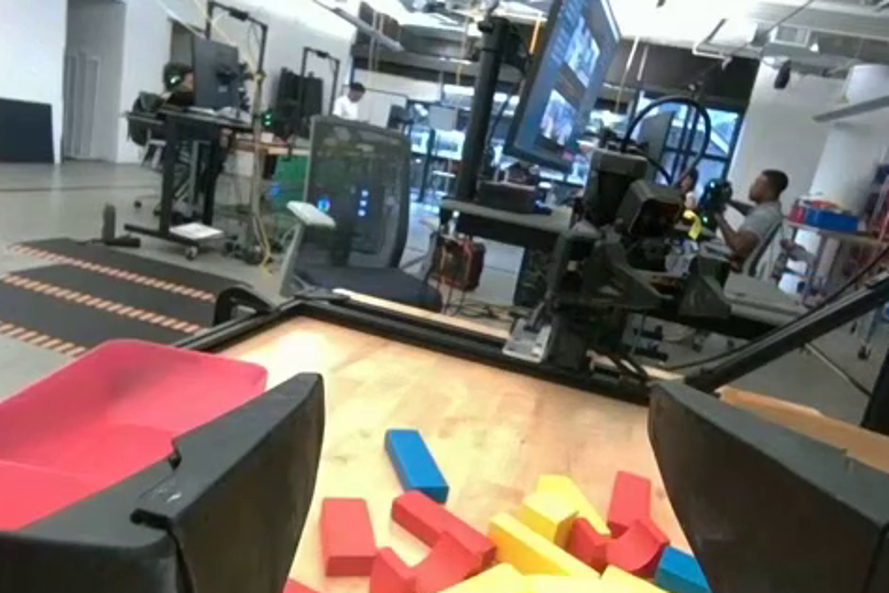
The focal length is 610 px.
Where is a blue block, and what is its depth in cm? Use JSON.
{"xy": [413, 464], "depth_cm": 47.9}
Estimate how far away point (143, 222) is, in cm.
451.0
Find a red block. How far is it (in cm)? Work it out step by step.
Location: (347, 533)
Edges: (321, 536), (372, 536)
Apparent span = 372 − 321 = 51 px
Real span ≈ 3.2 cm
Distance from the camera = focal length × real span ÷ apparent span = 610 × 3.2 ÷ 51 = 38.3 cm
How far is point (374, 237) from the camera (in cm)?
258.3
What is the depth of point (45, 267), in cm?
347.1
